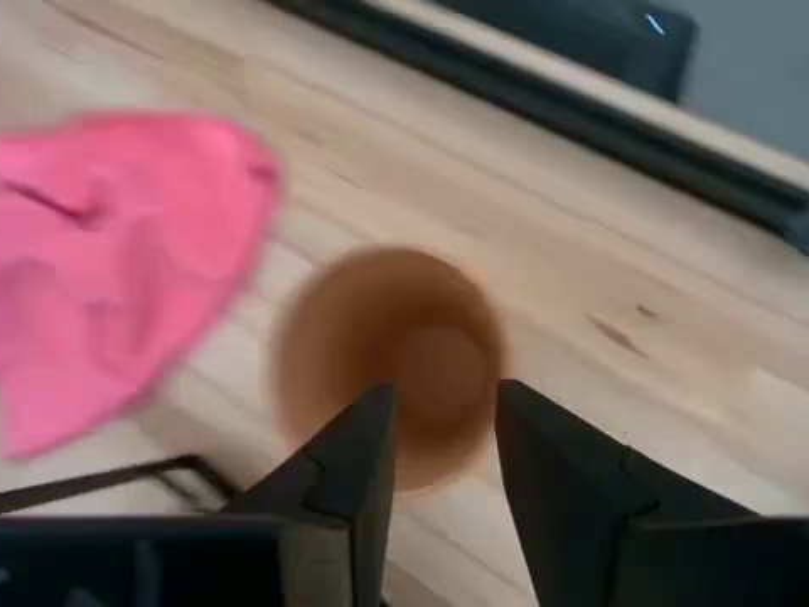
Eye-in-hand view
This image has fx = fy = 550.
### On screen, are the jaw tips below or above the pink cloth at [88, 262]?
below

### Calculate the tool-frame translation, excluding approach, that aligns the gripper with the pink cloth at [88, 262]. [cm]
left 20.4, then down 3.5

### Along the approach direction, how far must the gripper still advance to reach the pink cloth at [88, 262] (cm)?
22.6

